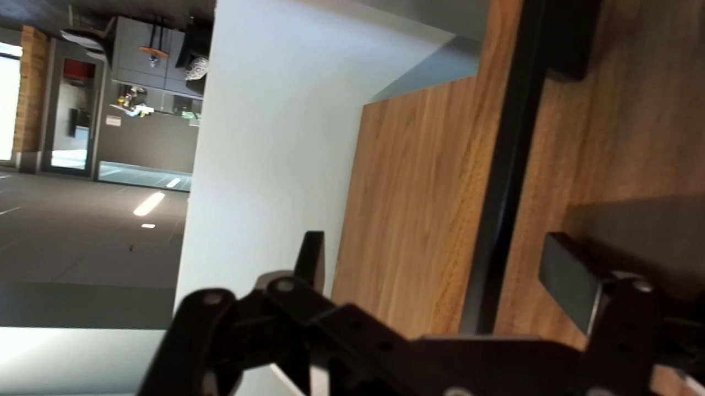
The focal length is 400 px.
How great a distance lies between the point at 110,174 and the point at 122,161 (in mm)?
270

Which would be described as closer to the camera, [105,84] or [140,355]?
[140,355]

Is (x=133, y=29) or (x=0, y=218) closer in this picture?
(x=0, y=218)

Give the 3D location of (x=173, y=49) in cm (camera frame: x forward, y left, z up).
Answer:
(575.4, 258.2, 214.3)

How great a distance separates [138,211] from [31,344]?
3.924 m

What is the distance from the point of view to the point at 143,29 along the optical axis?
5.677m

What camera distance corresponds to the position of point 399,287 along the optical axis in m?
0.592

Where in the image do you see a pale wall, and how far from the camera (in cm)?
[275,154], 81.9 cm

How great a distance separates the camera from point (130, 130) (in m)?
6.687

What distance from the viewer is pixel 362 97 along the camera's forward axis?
0.854 meters

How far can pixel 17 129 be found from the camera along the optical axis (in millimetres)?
6347

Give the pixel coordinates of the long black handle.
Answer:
(504, 181)

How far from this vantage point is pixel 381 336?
8.7 centimetres

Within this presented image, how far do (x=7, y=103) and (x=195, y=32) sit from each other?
11.519 ft

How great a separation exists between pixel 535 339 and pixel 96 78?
8043mm

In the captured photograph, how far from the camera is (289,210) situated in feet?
2.751

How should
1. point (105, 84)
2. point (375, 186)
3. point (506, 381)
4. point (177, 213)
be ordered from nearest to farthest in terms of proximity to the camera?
point (506, 381)
point (375, 186)
point (177, 213)
point (105, 84)

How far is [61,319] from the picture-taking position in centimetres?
176.2

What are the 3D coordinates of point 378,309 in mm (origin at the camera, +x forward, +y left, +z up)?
(645, -37, -176)

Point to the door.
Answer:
(633, 143)
